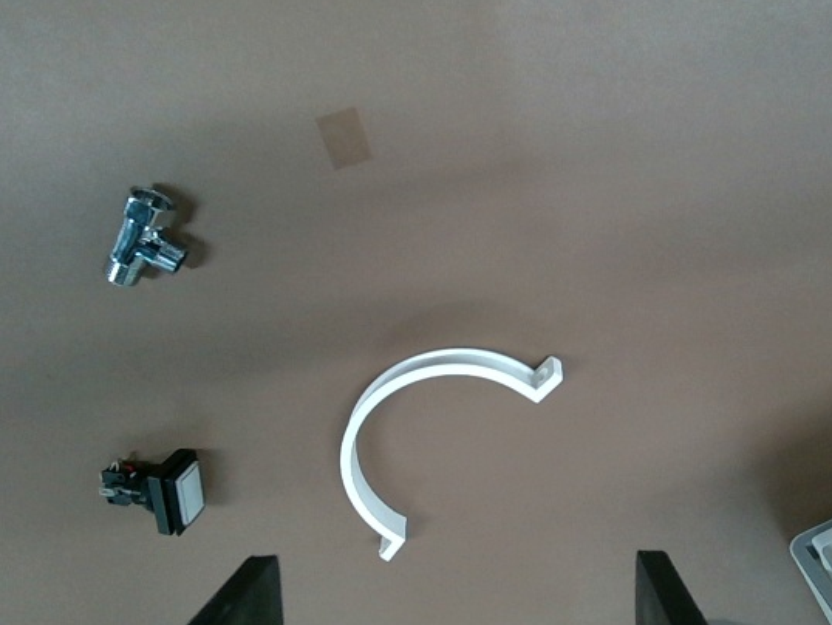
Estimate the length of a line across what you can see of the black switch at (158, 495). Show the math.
Real span ~ 6.2 cm
Edges: (112, 504), (203, 487)
Span in the image = sqrt((203 - 112)**2 + (504 - 487)**2) = 93 px
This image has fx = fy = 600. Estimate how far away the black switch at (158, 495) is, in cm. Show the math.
Distance = focal length * real span / span in the image = 600 * 6.2 / 93 = 40.0 cm
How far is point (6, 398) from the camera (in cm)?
39.2
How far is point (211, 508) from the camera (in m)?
0.440
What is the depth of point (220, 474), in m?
0.428
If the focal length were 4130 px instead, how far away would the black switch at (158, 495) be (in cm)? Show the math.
Distance = focal length * real span / span in the image = 4130 * 6.2 / 93 = 275.3 cm
